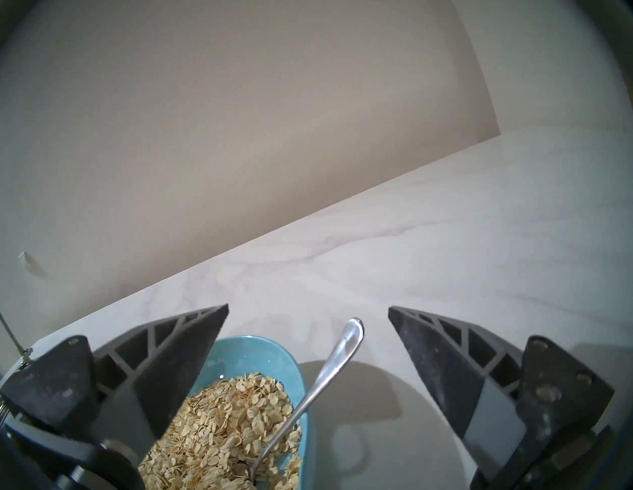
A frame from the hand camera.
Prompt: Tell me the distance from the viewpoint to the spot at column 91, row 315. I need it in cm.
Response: Looks like 82.7 cm.

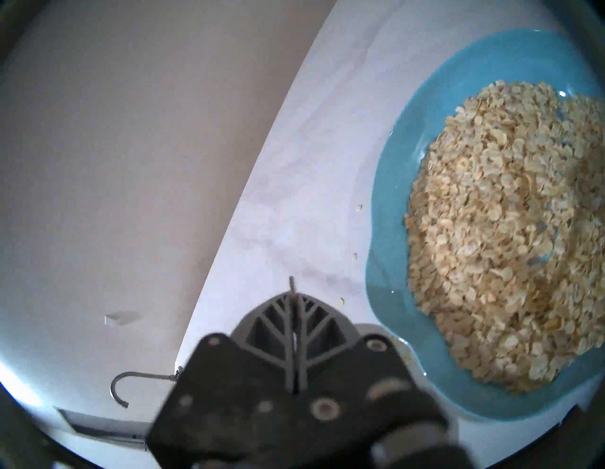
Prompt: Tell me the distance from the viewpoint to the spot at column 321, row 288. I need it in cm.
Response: Looks like 29.7 cm.

